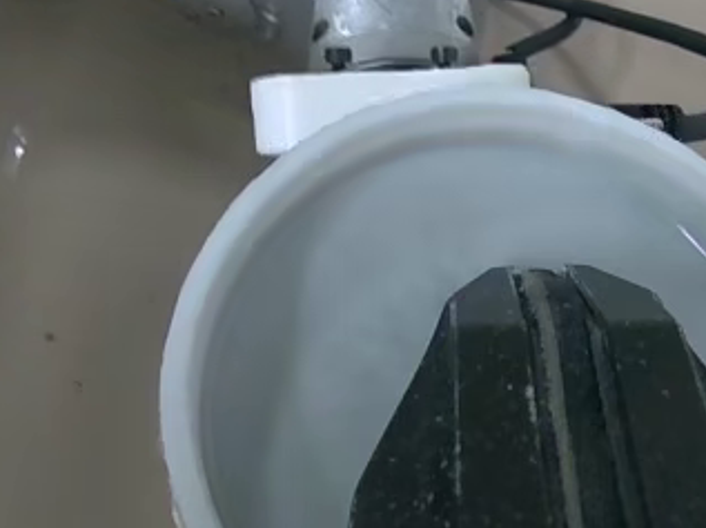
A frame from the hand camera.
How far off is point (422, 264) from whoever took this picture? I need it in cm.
9.9 centimeters
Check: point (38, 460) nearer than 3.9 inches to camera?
no
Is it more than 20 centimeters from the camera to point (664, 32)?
yes
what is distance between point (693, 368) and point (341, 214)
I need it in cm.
4.2 centimeters
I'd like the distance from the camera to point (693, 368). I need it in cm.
7.2 centimeters
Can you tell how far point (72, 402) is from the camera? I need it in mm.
232 millimeters
